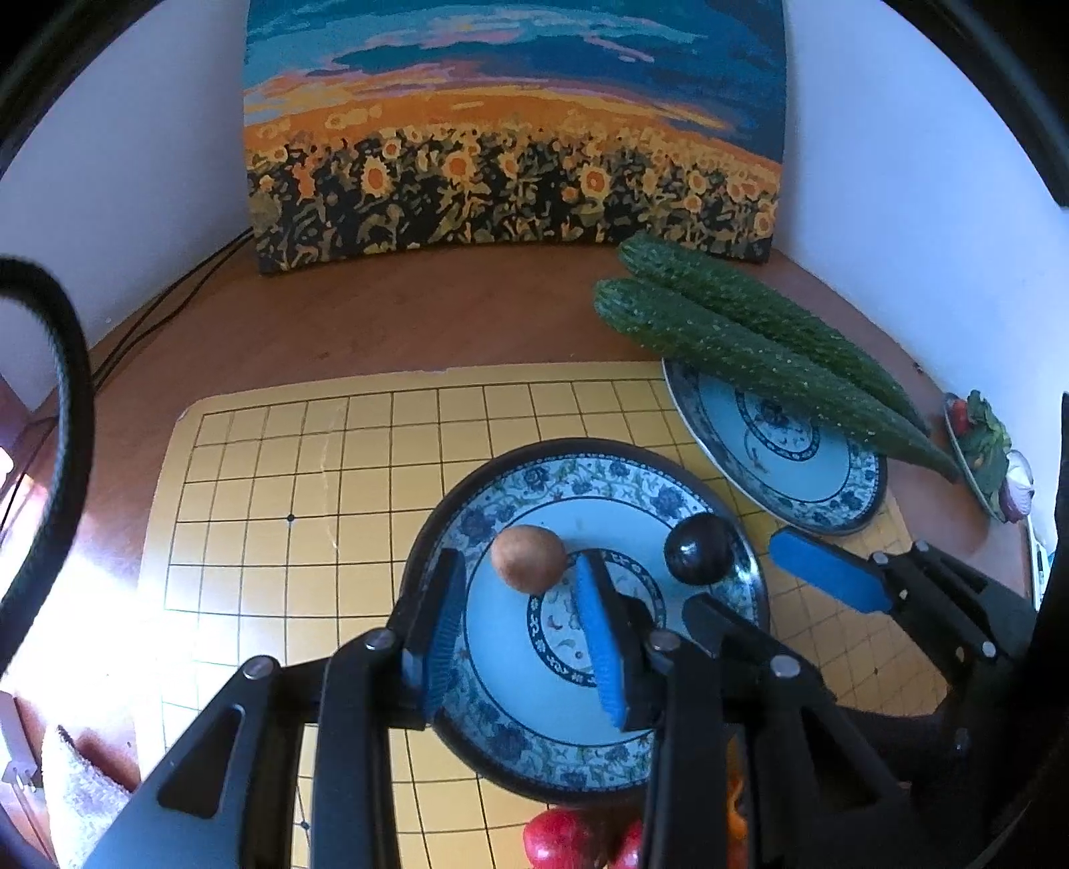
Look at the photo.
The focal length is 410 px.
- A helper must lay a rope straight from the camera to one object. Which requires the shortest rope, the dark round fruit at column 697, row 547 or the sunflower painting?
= the dark round fruit
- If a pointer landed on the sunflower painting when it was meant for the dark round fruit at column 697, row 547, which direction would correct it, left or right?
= right
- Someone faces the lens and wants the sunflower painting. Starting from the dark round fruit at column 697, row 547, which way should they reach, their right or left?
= right
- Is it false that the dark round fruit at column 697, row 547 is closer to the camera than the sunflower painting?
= no
